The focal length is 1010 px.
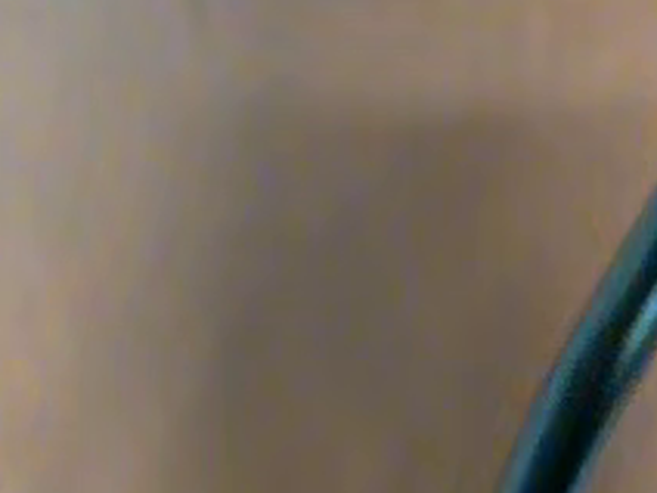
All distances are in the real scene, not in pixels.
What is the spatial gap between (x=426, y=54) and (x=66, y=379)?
8.9 centimetres

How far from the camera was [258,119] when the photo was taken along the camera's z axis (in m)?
0.193

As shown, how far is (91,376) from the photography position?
0.614 ft

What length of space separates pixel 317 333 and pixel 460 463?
34mm

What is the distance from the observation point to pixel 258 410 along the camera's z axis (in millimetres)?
175

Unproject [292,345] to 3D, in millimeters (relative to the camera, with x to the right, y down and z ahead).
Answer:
(-6, 18, 177)

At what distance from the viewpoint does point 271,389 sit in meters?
0.176

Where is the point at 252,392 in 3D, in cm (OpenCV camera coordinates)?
(-1.3, 2.6, 17.7)

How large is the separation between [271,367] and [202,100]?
0.055 metres

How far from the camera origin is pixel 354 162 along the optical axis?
0.184 meters

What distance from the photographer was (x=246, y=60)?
198mm

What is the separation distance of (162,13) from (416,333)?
0.279 ft

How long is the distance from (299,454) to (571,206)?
0.206 feet

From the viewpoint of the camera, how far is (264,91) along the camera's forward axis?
19.4 cm

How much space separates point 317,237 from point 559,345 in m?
0.048

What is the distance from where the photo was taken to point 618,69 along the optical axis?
17.4 centimetres

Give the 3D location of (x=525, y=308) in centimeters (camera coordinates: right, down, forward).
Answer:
(3.3, 1.0, 16.6)

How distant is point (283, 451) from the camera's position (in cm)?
17.2
